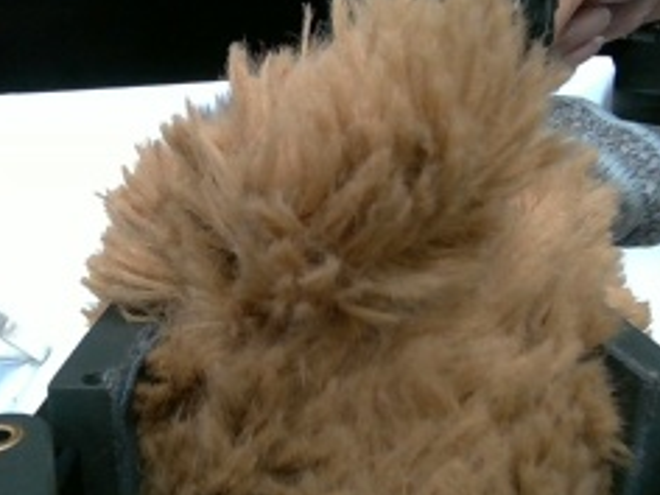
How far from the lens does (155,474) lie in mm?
77

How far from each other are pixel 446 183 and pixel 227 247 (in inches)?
1.23

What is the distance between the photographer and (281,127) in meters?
0.09

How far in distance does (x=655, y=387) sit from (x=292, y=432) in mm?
45

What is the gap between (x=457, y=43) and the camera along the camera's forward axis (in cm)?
8.6

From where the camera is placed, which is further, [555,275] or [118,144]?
[118,144]

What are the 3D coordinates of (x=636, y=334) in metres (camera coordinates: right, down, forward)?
(0.042, 0.012, 0.086)

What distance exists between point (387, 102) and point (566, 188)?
0.101 ft

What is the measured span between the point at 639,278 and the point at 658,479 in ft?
0.78

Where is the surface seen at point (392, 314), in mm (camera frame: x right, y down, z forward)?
(8, 9, 80)

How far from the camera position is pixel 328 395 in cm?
7.8

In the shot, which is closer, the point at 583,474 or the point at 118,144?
the point at 583,474

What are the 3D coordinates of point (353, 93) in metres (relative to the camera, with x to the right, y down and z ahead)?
(0.003, -0.021, 0.085)

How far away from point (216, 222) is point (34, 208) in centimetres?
34.5

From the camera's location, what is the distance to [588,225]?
0.09 metres

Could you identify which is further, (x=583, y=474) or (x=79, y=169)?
(x=79, y=169)

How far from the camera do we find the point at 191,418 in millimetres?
79

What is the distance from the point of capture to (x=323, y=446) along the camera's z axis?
2.99 inches

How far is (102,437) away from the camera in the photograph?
7.2 cm

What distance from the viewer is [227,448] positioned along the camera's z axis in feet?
0.25

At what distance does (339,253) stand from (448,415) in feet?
0.08
